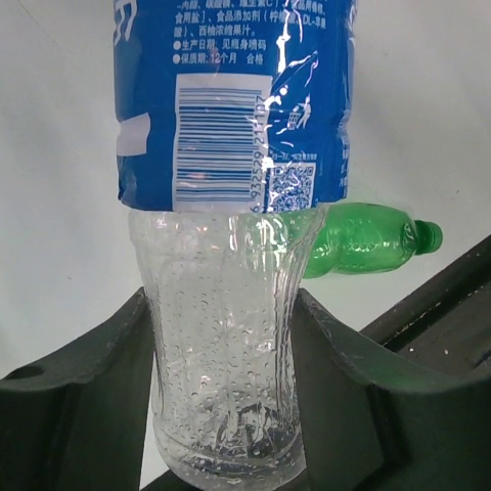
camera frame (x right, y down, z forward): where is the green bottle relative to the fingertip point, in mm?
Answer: (106, -26, 162)
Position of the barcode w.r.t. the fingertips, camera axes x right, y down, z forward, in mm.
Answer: (-1, -43, -54)
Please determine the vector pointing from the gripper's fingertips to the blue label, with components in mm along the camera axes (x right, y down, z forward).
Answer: (2, -55, -57)
